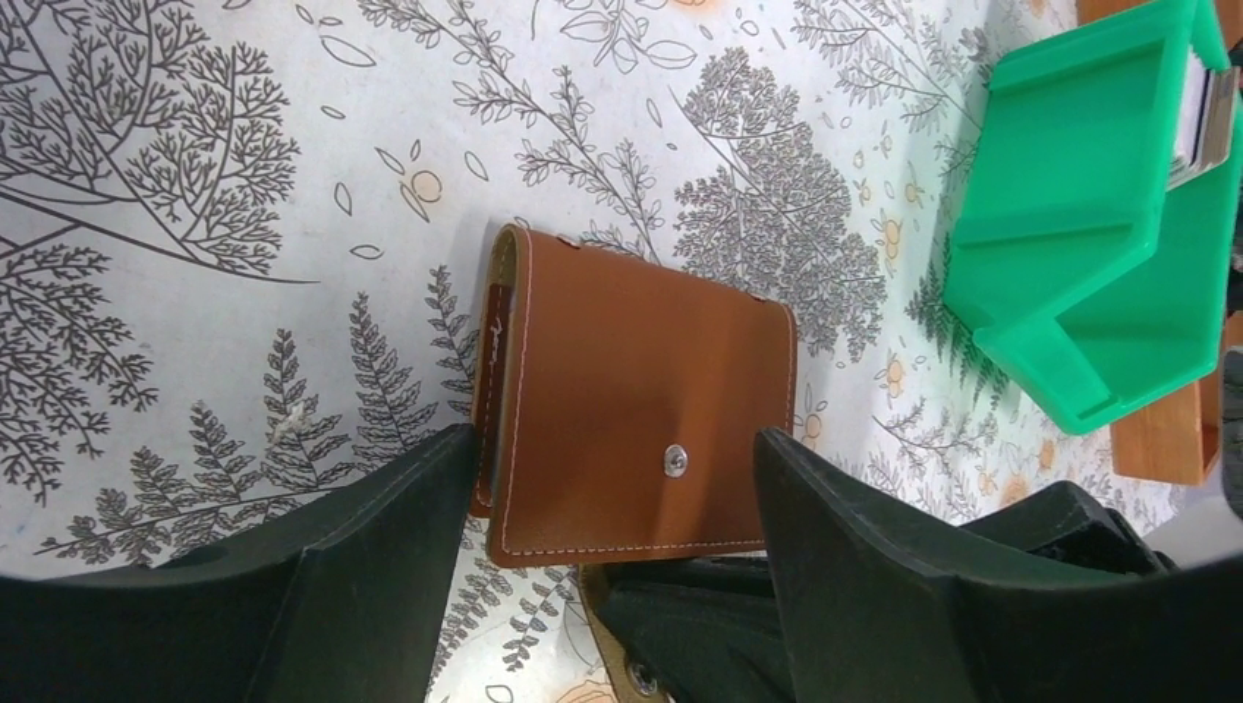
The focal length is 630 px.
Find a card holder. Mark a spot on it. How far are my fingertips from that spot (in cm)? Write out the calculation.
Where the fingertips would meet: at (615, 437), depth ≈ 14.9 cm
Card holder: at (636, 369), depth ≈ 16.1 cm
Forward = object depth - fingertip depth = 16.1 - 14.9 = 1.2 cm
Right of the fingertips ≈ 0.5 cm
Down from the fingertips ≈ -1.6 cm
Straight-line distance = sqrt(forward^2 + right^2 + down^2) = sqrt(1.2^2 + 0.5^2 + (-1.6)^2) = 2.1 cm
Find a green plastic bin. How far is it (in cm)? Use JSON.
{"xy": [1089, 255], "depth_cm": 24.5}
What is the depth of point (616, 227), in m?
0.18
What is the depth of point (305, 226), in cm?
13.3
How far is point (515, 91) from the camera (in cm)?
16.1
